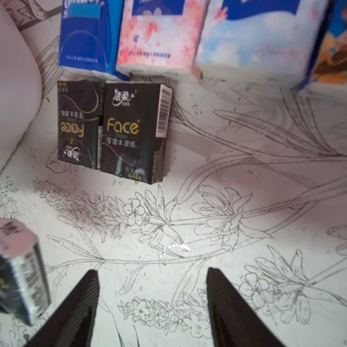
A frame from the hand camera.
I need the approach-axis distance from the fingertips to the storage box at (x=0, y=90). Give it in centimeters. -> 10.2 cm
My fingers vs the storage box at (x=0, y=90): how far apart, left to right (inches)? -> 4.8 in to the left
